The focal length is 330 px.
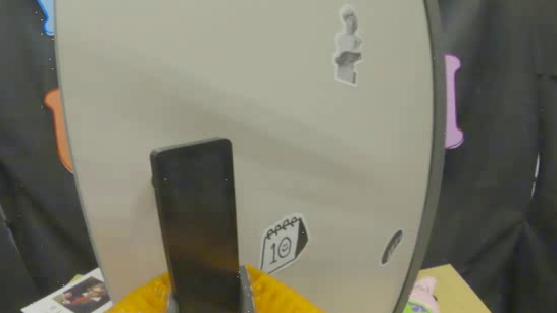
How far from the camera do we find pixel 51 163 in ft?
2.57

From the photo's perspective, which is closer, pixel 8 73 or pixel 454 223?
pixel 8 73

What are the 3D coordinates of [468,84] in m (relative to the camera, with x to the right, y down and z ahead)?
(0.603, -0.244, 0.894)

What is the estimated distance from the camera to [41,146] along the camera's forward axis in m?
0.77

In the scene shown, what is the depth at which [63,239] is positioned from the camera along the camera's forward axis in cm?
82.3

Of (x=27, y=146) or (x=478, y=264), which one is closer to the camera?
(x=27, y=146)

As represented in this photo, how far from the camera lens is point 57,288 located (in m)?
0.86

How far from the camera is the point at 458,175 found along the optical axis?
0.97 meters

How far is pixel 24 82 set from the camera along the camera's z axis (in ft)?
2.44

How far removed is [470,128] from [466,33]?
33.5 cm

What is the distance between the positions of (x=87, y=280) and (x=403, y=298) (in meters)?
0.67

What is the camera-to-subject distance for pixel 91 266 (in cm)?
84.7

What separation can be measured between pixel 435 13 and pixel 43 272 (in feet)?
4.12

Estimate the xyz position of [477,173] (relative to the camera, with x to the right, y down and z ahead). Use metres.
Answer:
(0.678, 0.067, 0.978)

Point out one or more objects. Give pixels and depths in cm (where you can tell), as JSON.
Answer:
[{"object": "dark upright handle", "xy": [199, 241]}, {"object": "booklet", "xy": [67, 305], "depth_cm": 53.7}]

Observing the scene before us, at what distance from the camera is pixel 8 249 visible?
0.76 metres

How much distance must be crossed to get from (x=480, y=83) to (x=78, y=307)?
4.183 feet

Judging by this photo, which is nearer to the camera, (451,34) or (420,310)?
(420,310)
